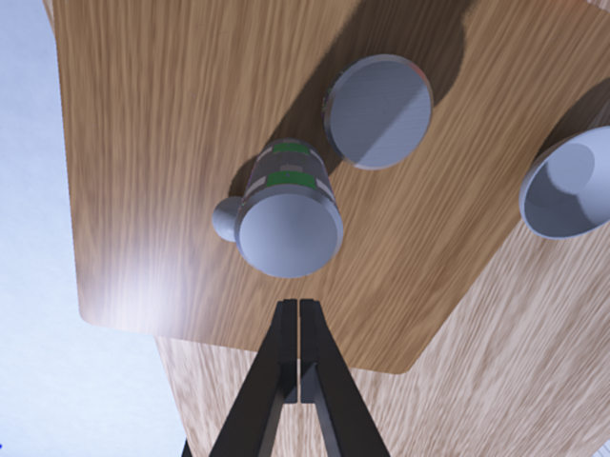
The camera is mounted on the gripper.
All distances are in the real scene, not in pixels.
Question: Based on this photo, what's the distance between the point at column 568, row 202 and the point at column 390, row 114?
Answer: 22.7 cm

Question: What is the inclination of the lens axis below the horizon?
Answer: 60 deg

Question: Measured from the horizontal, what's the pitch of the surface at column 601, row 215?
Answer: 66 deg

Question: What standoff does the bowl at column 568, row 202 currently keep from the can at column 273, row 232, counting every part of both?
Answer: 17.7 cm

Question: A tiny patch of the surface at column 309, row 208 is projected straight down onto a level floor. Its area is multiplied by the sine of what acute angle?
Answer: 90 deg

